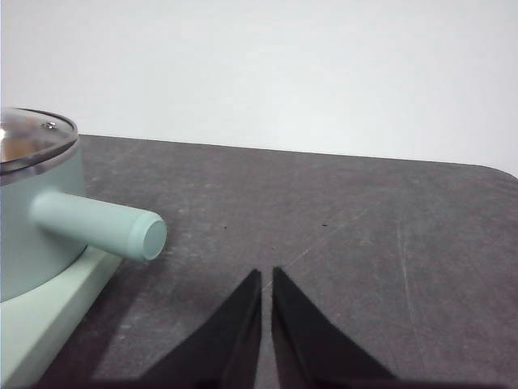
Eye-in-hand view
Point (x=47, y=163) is 14.0 cm above the table.
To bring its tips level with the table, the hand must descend 15.4 cm.
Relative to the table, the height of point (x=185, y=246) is 0.0 cm.
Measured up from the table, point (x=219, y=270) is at 0.0 cm.
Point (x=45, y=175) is 13.3 cm above the table.
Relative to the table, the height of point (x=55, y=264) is 6.5 cm.
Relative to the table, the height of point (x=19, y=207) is 11.8 cm.
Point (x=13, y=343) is 5.6 cm above the table.
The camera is 23.3 cm above the table.
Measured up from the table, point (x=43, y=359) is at 3.8 cm.
